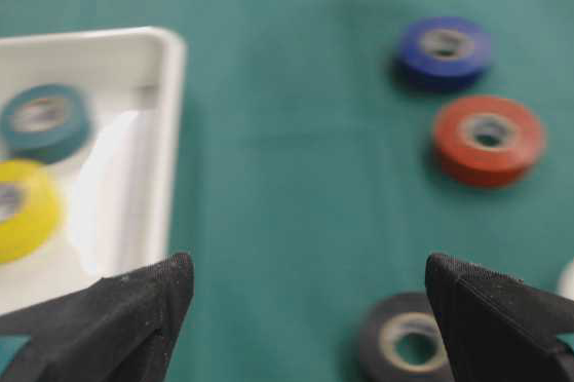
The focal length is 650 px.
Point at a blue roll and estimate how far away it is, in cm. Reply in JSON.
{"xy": [44, 125], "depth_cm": 49.4}
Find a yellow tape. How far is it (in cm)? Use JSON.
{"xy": [21, 209], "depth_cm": 44.4}
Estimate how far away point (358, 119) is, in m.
0.512
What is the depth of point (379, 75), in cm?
54.0
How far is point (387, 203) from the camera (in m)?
0.462
